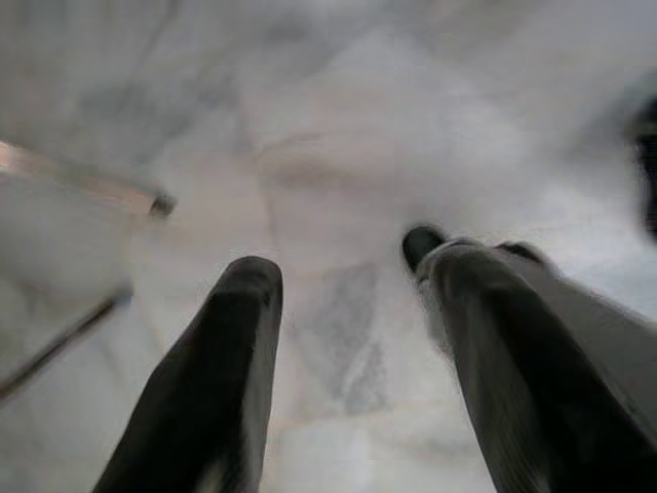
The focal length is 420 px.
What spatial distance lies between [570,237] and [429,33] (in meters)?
0.339

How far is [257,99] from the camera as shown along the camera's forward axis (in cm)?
59.8

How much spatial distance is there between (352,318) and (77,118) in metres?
0.641

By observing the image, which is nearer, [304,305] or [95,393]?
[304,305]

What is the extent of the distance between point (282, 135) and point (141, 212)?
28.4cm

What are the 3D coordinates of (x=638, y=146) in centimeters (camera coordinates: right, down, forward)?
(40.2, -13.3, 54.8)

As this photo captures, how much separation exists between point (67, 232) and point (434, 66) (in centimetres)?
70.5

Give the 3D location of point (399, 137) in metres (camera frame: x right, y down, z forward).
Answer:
(0.093, -0.152, 0.580)

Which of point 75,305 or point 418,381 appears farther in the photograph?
point 75,305

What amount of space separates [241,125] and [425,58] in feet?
0.894

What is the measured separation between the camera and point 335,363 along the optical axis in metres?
0.647

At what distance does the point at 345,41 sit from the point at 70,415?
2.757 ft

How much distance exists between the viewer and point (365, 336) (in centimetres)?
63.4

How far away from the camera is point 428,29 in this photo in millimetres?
553

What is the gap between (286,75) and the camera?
0.587 meters

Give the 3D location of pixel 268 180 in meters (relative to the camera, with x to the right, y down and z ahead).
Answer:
(-0.094, -0.097, 0.612)

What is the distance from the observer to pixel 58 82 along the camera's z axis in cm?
81.0

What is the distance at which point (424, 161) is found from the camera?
0.581 meters

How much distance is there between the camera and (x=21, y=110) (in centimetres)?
82.3

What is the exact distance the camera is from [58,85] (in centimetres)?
80.9

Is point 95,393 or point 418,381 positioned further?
point 95,393
